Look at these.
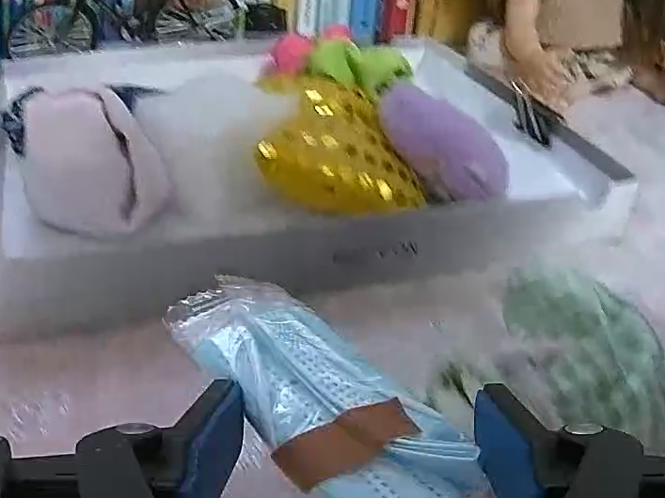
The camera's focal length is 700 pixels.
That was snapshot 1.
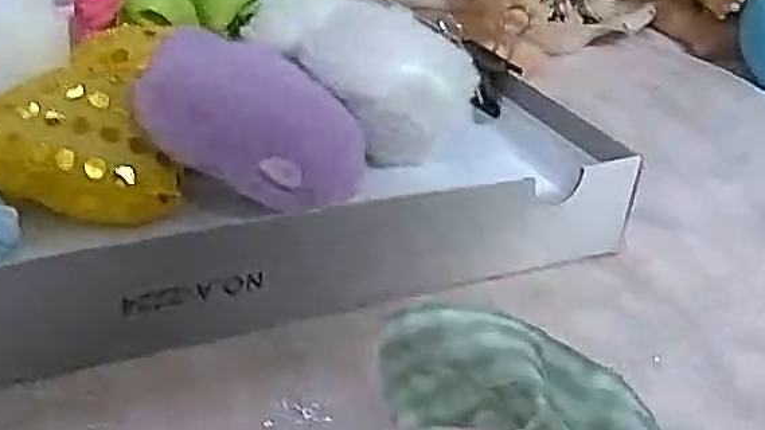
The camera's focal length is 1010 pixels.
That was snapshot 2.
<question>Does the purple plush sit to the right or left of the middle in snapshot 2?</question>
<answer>Left.</answer>
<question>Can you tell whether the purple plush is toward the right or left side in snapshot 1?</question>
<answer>Right.</answer>
